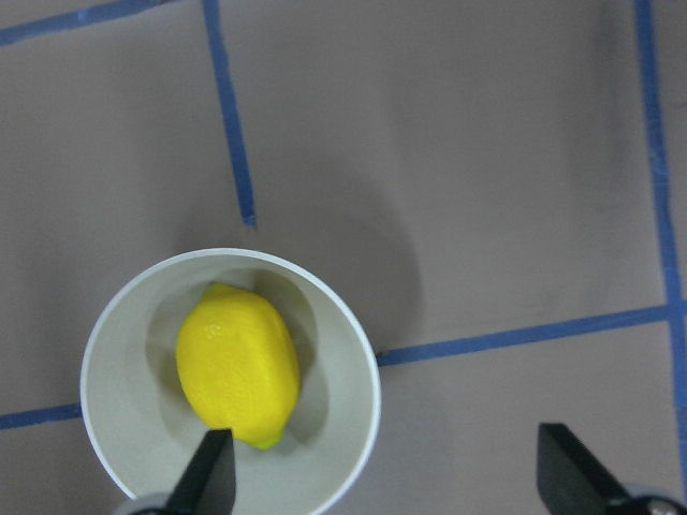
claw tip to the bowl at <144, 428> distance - 0.178 metres.
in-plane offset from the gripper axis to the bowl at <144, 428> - Left: 0.125 metres / down: 0.052 metres.
